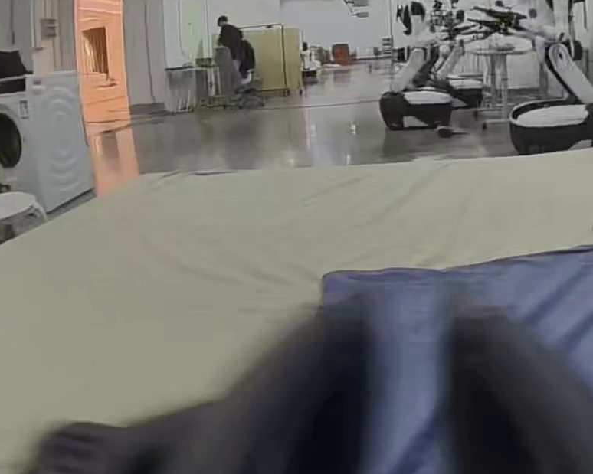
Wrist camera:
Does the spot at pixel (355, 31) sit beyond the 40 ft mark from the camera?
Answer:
no
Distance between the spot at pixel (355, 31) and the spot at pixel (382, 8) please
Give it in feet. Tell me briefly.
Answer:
Looks like 2.3 ft.
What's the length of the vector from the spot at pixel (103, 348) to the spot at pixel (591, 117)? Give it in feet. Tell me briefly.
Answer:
The distance is about 9.4 ft.
